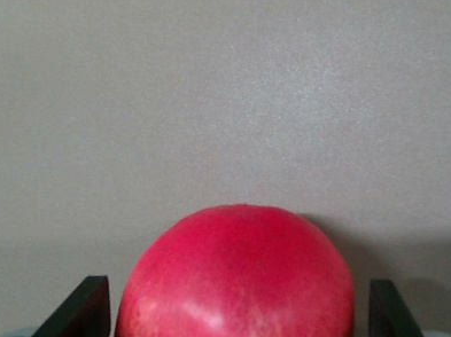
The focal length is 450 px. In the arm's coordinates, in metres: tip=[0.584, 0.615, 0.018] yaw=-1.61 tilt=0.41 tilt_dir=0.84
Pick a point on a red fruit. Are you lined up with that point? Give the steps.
Red fruit: pixel (238, 306)
Where the gripper would land: (243, 289)
Error right in the image ≈ 0.018 m
Error up in the image ≈ 0.007 m, after correcting for the viewing angle (in raw pixels, the point is below the landing spot)
Image right, in the arm's axes = (cos(yaw), sin(yaw)) = (cos(-1.61), sin(-1.61)) = (-0.039, -0.999)
Image up, in the arm's axes = (-sin(yaw), cos(yaw)) = (0.999, -0.039)
Move = error right · image right + error up · image up = 0.018 · (-0.039, -0.999) + 0.007 · (0.999, -0.039) = (0.006, -0.018) m
New position = tip + move = (0.584, 0.615) + (0.006, -0.018) = (0.590, 0.597) m
Distance to move = √(0.006² + (-0.018)²) = 0.019 m
Lined up (within 0.02 m)? 0.019 < 0.02, so yes
